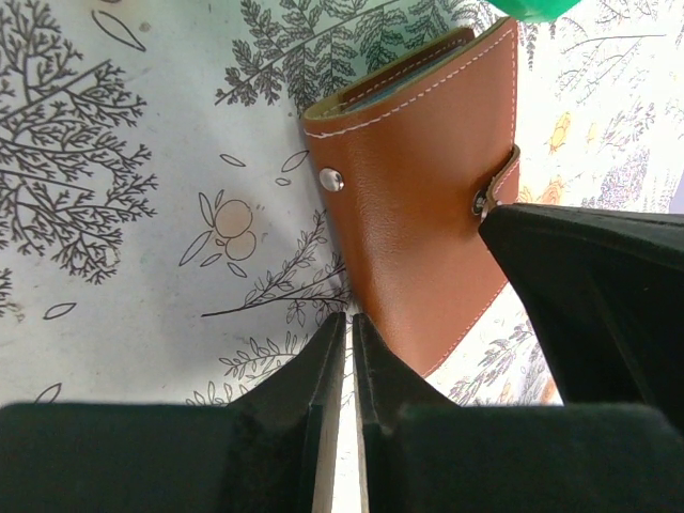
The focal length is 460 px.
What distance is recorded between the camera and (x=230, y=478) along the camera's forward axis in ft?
0.099

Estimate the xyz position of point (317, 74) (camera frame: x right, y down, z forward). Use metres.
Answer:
(-0.006, -0.045, 0.114)

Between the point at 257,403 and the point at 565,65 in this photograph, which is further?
the point at 565,65

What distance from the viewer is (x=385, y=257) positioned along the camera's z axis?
0.132m

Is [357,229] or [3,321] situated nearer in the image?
[3,321]

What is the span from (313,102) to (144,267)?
0.057m

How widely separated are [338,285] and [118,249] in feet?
0.225

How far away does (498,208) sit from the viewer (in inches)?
5.38

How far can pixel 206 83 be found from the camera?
0.096 m

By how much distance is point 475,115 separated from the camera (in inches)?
5.24

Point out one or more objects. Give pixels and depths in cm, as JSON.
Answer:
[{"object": "metal snap stud", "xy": [330, 180], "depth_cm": 11.6}]

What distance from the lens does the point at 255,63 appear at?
102 millimetres

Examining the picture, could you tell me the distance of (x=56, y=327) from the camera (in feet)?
0.300

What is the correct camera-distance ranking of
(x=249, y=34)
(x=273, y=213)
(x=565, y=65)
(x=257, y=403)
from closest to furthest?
(x=257, y=403), (x=249, y=34), (x=273, y=213), (x=565, y=65)

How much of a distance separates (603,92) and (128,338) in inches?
10.25

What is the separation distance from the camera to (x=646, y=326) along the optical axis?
102 mm

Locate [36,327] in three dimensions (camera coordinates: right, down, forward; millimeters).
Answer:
(-59, 14, 89)

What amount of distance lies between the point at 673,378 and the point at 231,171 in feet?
0.357
